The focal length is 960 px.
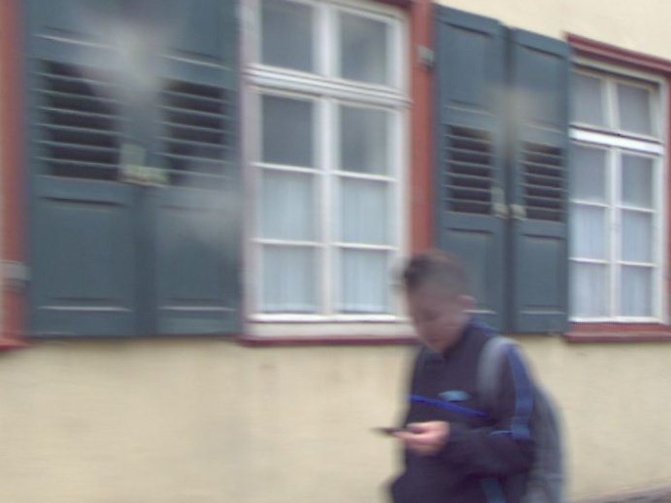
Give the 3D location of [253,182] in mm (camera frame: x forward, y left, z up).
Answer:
(4223, 354, 281)

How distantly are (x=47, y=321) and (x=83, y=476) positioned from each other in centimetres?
57

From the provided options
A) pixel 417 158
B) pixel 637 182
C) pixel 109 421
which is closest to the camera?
pixel 109 421

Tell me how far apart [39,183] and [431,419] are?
5.52 feet

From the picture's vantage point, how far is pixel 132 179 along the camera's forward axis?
3707 mm

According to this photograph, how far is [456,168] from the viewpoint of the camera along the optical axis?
4.68 meters

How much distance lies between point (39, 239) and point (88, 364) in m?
0.49

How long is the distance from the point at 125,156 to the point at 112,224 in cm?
25

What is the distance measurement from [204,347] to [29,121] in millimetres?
1060

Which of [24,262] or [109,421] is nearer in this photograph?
[24,262]

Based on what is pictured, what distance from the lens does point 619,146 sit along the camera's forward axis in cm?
563

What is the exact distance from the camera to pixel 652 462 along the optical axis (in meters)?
5.53

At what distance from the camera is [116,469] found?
3.61 metres

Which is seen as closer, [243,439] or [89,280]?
[89,280]

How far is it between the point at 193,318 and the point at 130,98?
0.84 m

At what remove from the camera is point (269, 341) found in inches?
159

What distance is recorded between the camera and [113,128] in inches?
144

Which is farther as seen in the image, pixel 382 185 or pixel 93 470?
pixel 382 185

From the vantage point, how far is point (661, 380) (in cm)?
562

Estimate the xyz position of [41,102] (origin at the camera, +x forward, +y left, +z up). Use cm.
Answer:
(351, 104, 50)

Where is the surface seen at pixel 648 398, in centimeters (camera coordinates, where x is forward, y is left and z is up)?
(551, -181, -82)

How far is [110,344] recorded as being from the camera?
3680mm

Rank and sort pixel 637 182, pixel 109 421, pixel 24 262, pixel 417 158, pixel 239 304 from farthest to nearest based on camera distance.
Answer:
pixel 637 182 → pixel 417 158 → pixel 239 304 → pixel 109 421 → pixel 24 262
